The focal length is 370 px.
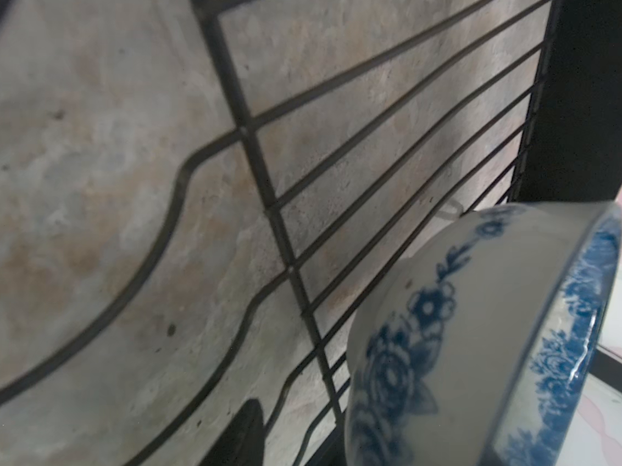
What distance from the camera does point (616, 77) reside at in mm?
134

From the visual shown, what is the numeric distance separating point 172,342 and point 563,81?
17.8 centimetres

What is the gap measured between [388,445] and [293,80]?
78 mm

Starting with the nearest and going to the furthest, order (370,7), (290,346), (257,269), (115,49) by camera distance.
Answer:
1. (115,49)
2. (370,7)
3. (257,269)
4. (290,346)

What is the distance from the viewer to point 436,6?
0.370ft

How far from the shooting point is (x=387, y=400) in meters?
0.075

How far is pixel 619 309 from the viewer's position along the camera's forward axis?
0.434 meters

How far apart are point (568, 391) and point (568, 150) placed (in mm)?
101

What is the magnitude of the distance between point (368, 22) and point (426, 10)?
0.028 m

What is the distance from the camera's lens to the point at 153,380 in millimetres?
109

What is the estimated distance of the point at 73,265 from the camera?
3.12 inches

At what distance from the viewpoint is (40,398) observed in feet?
0.291

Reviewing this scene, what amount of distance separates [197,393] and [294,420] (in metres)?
0.071

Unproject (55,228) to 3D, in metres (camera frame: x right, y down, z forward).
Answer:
(-0.046, -0.001, 0.074)

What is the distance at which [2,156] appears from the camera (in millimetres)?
64

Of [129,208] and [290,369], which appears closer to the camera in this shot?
[129,208]

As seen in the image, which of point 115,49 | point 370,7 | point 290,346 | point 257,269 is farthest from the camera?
point 290,346

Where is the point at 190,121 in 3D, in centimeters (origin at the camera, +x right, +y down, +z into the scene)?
(-2.5, -2.2, 8.0)

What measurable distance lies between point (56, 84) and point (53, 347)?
51 millimetres

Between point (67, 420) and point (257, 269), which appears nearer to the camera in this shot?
point (67, 420)

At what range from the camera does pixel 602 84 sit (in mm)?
138

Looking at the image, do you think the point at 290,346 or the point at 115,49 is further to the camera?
the point at 290,346

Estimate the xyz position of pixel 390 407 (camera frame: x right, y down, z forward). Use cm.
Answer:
(1.6, 3.2, 7.4)
